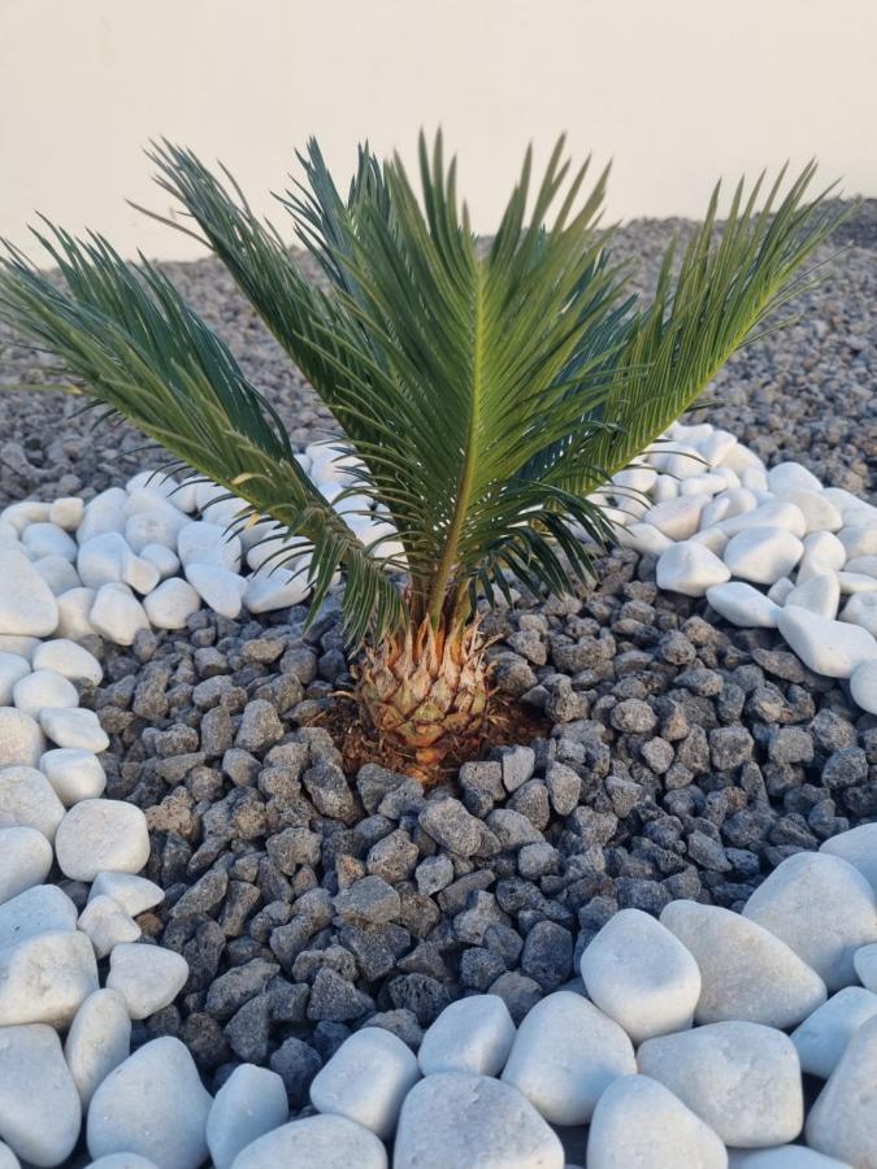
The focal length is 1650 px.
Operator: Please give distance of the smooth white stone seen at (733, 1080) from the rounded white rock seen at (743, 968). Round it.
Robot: 7 centimeters
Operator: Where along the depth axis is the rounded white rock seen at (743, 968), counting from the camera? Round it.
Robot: 77 centimeters
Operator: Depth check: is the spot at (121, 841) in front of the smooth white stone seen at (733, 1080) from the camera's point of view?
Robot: no
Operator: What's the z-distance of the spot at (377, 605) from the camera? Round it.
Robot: 85 centimeters
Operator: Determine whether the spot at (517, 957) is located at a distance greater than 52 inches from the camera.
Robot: no
